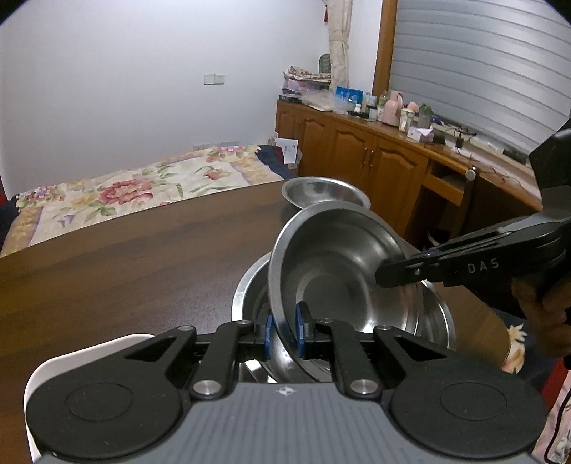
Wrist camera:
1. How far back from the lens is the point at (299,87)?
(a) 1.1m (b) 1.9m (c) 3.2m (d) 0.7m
(b) 1.9m
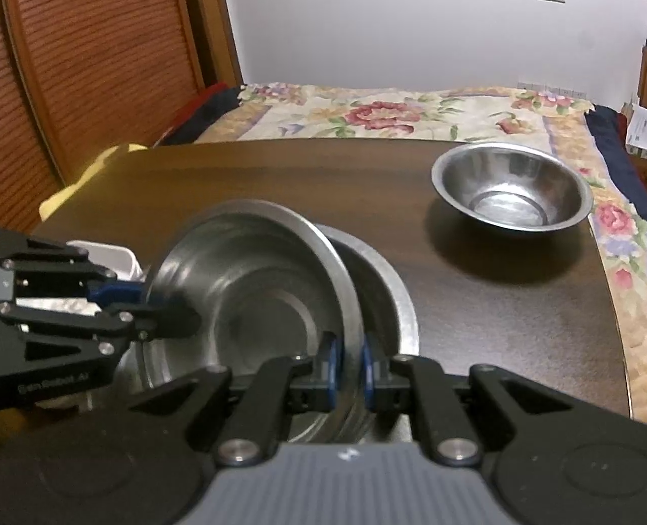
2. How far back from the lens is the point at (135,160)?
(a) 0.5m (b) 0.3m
(a) 0.5m
